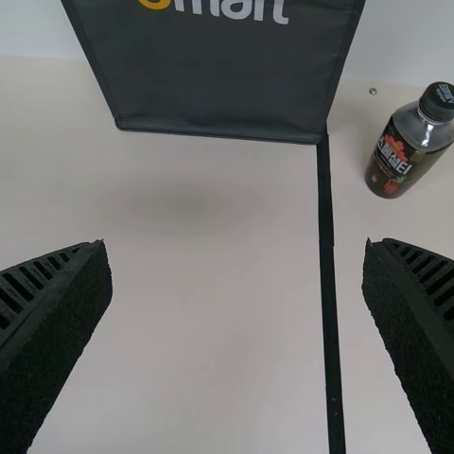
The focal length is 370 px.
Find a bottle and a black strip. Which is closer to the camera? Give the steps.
Bottle: pixel (421, 130), depth ≈ 39.3 cm
Black strip: pixel (324, 191), depth ≈ 50.5 cm
Compare the depths: 39.3 < 50.5
Closer to the camera: bottle
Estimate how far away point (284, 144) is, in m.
0.534
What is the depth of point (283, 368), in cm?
40.7
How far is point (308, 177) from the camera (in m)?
0.513
